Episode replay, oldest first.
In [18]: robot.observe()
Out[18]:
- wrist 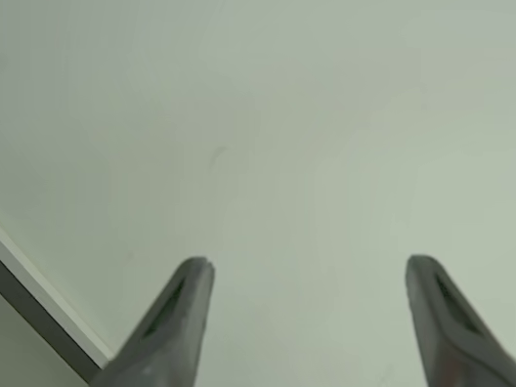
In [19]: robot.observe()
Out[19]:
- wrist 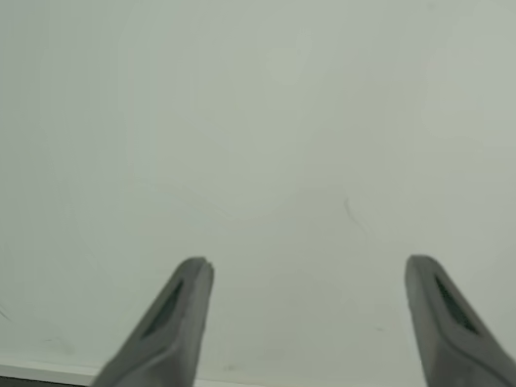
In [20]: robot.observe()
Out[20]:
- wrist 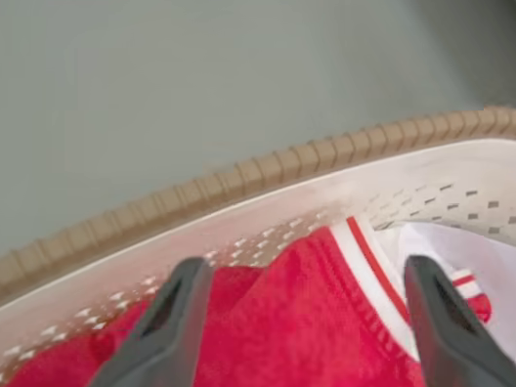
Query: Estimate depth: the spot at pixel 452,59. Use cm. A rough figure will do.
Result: roughly 37 centimeters
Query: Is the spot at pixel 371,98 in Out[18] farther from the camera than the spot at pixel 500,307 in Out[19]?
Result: no
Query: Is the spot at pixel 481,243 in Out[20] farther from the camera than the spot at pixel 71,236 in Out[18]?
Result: no
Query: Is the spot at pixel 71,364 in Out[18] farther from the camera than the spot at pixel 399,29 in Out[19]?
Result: yes
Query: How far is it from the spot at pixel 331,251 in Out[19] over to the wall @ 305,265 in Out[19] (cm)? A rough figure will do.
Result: roughly 4 centimeters
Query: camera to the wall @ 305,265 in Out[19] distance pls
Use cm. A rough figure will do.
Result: roughly 62 centimeters
